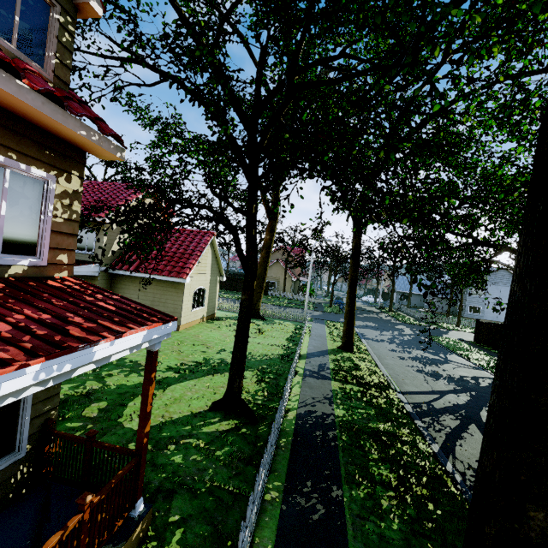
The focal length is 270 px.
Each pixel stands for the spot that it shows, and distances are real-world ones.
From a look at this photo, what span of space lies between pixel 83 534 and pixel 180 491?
7.66 feet

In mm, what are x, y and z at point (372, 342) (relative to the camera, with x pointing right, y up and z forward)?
(7721, -5361, 21578)

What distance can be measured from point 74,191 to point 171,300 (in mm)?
13108

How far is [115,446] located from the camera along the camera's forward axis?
4414 mm

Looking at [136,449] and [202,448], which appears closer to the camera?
[136,449]

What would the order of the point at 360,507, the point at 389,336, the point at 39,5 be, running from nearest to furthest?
the point at 39,5
the point at 360,507
the point at 389,336

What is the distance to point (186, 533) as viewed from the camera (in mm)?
4516

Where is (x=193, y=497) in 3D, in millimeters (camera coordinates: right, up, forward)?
(-1526, -4252, 5223)

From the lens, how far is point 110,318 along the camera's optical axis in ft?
11.6

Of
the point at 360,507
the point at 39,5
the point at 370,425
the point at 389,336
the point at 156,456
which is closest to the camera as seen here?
the point at 39,5

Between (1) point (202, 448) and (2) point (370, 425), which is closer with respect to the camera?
(1) point (202, 448)

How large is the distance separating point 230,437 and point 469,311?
52741mm

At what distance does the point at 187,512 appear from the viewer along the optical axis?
489 cm

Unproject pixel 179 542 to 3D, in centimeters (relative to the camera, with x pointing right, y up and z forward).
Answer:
(-151, -427, 436)

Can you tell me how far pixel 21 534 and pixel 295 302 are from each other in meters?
39.0

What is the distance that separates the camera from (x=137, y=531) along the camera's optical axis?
414 centimetres

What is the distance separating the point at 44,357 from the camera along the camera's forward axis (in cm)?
231

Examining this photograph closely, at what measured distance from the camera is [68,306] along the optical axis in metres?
3.53

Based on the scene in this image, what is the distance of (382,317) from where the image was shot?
38.1m

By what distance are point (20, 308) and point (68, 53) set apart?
3.99 m

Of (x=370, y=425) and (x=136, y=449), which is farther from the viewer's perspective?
(x=370, y=425)

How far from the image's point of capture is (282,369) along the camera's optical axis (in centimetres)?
1253

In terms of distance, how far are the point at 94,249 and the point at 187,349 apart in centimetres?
894
